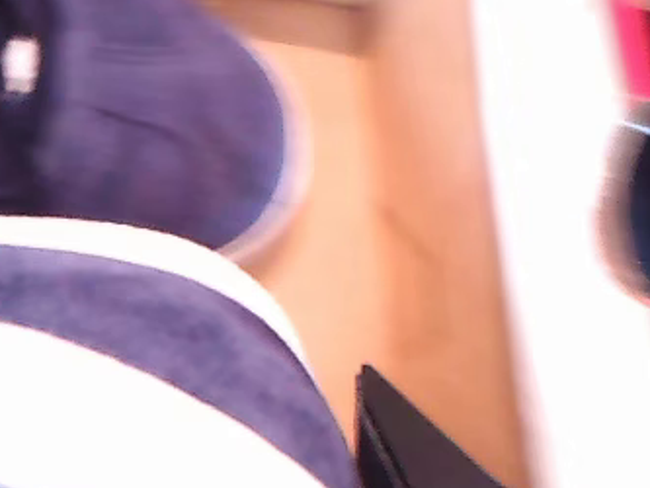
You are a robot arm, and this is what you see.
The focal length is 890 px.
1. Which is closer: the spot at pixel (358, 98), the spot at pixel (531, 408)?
the spot at pixel (531, 408)
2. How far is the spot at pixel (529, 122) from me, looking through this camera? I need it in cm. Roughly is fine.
20cm
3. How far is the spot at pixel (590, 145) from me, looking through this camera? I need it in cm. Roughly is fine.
19cm
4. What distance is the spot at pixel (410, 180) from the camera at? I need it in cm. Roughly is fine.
26cm
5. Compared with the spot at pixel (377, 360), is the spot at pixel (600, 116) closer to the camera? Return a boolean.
true
